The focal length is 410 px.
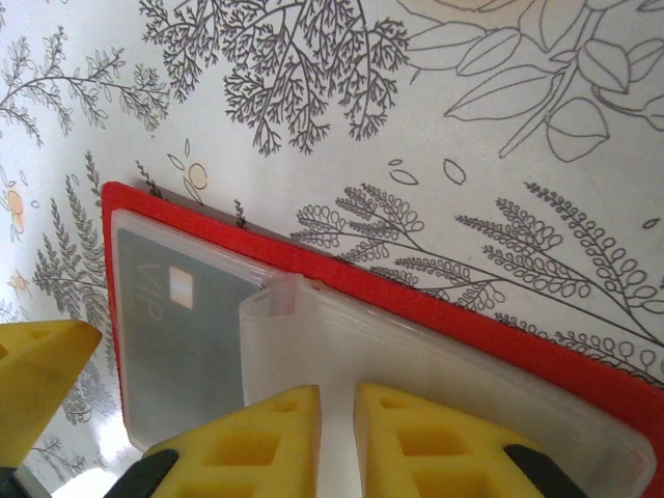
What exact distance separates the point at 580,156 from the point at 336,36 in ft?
0.170

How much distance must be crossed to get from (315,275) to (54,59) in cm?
12.4

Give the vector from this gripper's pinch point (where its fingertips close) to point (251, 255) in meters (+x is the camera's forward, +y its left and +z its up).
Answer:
(0.010, 0.022, 0.034)

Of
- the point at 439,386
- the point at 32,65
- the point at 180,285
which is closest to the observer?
the point at 439,386

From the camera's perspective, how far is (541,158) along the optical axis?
6.9cm

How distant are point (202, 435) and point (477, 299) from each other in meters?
0.056

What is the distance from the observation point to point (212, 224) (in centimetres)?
10.8

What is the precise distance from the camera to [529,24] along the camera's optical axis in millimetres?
65

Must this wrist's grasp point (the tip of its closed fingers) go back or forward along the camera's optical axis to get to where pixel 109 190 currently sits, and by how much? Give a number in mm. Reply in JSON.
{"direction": "forward", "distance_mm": 34}

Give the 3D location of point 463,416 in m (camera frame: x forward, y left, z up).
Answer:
(0.073, -0.023, -0.030)

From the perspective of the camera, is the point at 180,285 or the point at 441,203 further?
the point at 180,285

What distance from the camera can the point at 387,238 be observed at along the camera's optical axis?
0.088m

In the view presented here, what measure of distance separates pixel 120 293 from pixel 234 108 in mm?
72

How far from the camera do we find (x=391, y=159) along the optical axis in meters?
0.083

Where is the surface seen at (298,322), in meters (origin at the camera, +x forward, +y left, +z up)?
(0.099, 0.009, -0.018)

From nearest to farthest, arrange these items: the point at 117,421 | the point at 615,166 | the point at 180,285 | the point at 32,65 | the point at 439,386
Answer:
1. the point at 615,166
2. the point at 439,386
3. the point at 180,285
4. the point at 32,65
5. the point at 117,421

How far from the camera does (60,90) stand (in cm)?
14.1

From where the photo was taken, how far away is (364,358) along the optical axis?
3.62 inches

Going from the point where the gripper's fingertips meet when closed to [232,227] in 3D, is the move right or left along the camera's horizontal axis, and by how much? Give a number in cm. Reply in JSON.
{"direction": "left", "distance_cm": 2.8}

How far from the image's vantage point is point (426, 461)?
6.0cm

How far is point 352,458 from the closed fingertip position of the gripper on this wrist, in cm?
2.1

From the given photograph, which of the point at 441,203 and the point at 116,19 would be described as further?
the point at 116,19

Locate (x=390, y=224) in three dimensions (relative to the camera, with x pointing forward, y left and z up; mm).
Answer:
(86, -12, 5)

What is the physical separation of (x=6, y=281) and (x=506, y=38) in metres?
0.251

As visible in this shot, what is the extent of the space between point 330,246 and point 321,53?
42 mm

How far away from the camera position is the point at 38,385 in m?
0.143

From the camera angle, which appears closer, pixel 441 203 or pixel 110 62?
pixel 441 203
